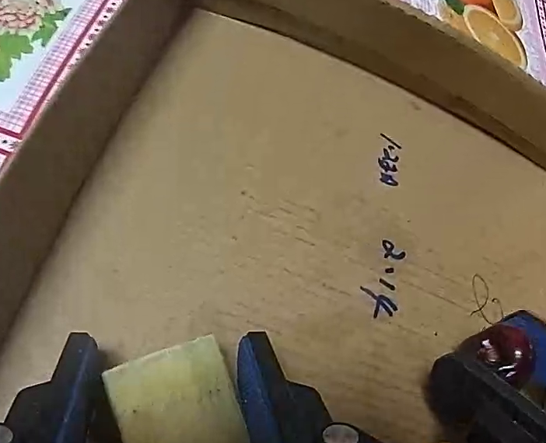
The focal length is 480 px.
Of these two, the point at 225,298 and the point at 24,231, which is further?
the point at 225,298

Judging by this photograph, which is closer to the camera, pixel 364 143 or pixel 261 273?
pixel 261 273

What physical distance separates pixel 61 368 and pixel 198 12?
15.6 centimetres

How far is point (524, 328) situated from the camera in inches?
5.42

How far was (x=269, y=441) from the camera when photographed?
8.5 cm

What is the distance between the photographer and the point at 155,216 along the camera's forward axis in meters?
0.146

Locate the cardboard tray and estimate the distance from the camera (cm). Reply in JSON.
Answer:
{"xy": [347, 25], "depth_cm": 18.5}

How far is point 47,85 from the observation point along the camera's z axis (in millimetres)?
157

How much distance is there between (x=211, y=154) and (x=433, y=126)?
10.1 centimetres

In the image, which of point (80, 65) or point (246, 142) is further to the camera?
point (246, 142)

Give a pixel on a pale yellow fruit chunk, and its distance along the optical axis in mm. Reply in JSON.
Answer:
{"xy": [176, 417], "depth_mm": 98}

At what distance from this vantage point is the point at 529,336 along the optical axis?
13.5 centimetres

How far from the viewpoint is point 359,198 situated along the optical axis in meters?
0.170

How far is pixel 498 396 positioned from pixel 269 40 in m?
0.158

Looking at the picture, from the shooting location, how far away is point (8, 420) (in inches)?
3.01

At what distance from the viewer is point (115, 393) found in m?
0.099

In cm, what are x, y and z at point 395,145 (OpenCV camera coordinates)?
(5.0, -3.0, 18.6)

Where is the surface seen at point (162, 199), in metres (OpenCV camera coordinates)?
(-0.035, -0.007, 0.149)

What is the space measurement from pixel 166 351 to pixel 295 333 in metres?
0.050
